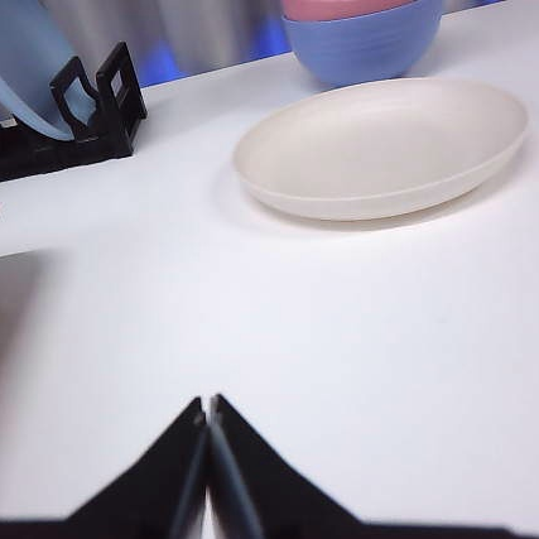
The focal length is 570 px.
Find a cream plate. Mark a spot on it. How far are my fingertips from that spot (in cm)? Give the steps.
Where the fingertips would meet: pixel (214, 437), depth: about 12.3 cm
Cream plate: pixel (383, 144), depth: about 44.1 cm
Forward = object depth - fingertip depth = 44.1 - 12.3 = 31.8 cm
Right of the fingertips: about 13.3 cm
Down from the fingertips: about -15.1 cm
Distance = sqrt(forward^2 + right^2 + down^2) = sqrt(31.8^2 + 13.3^2 + (-15.1)^2) = 37.6 cm
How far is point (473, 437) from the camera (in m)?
0.23
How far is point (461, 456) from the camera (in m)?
0.22
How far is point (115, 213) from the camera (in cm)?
46.6
